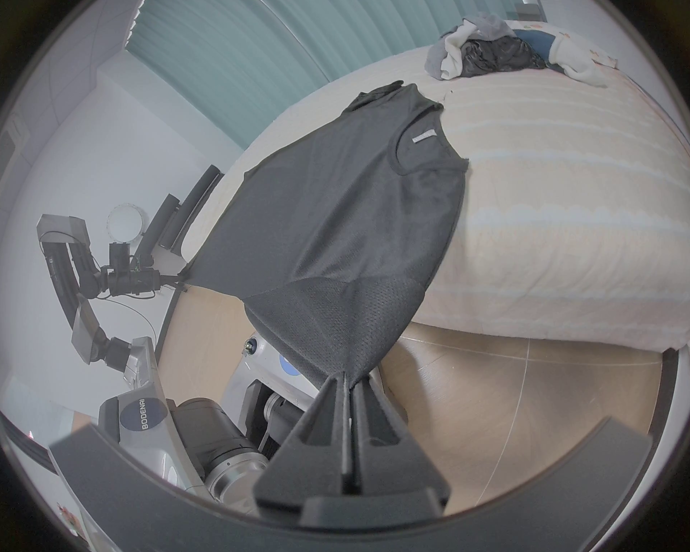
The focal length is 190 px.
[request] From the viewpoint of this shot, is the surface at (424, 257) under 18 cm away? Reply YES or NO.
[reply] YES
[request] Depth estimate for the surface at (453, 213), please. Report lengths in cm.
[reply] 14.2 cm
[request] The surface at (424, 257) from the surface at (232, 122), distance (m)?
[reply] 2.802 m
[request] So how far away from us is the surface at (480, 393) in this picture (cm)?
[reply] 35.7 cm
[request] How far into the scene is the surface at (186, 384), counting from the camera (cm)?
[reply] 115.8 cm
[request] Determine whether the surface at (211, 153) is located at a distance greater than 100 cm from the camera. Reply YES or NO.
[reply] YES
